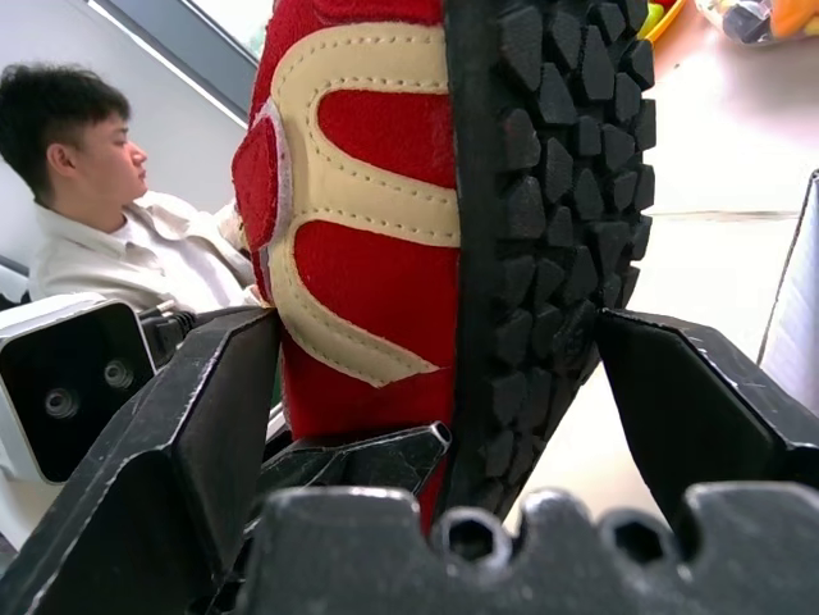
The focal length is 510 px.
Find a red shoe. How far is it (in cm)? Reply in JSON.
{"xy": [444, 185], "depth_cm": 8.1}
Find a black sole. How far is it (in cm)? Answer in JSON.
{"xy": [550, 77], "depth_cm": 8.1}
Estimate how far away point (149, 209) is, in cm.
90.3
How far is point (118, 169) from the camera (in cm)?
88.2
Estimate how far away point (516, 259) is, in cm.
8.3
